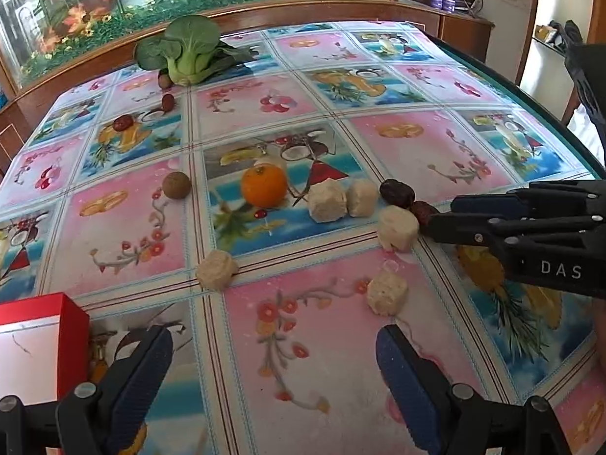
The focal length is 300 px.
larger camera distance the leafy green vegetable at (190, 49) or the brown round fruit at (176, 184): The leafy green vegetable
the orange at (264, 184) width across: 3.2cm
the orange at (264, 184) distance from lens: 20.0cm
